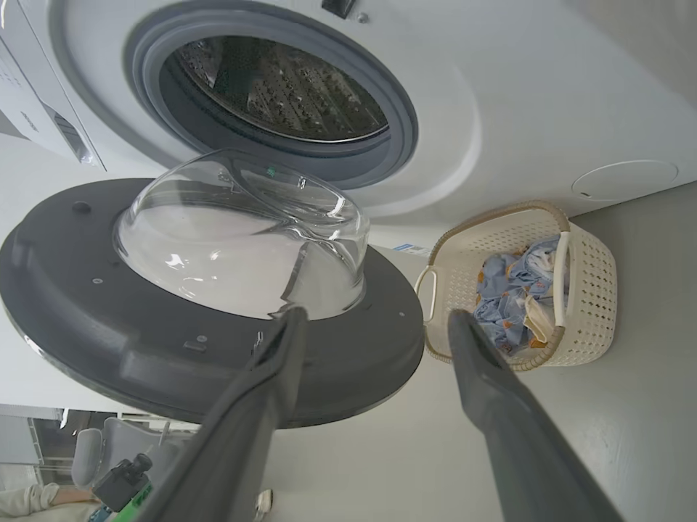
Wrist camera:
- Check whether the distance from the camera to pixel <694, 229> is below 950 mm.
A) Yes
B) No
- A
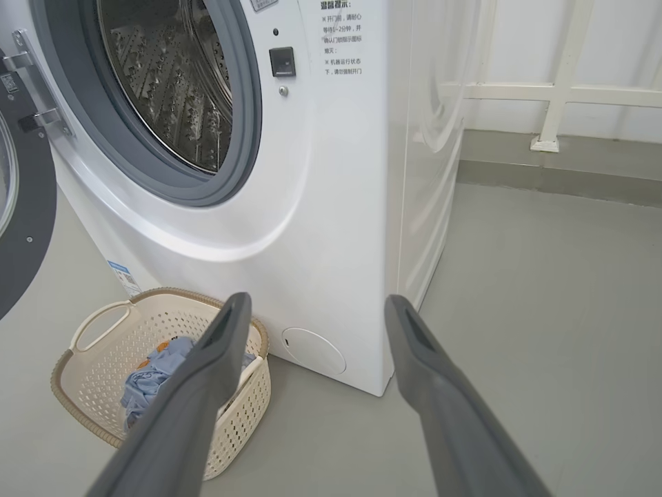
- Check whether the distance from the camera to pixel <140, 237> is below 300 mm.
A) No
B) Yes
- A
